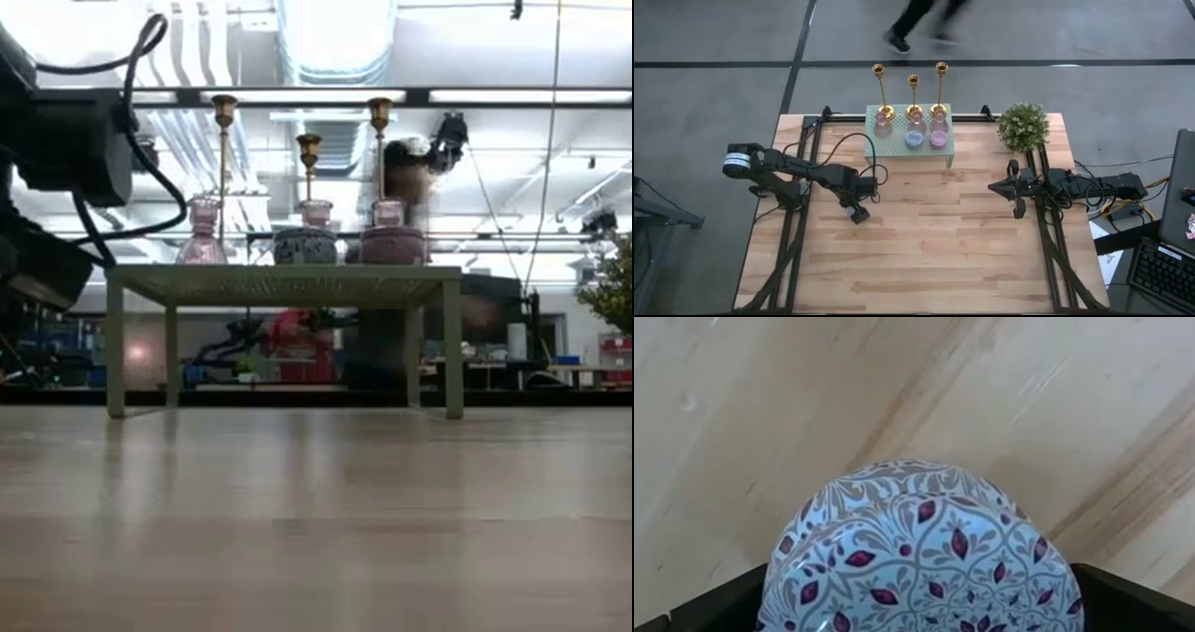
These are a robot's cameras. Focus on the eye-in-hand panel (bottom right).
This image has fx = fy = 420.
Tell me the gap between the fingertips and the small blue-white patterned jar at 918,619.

Approximately 3.9 cm.

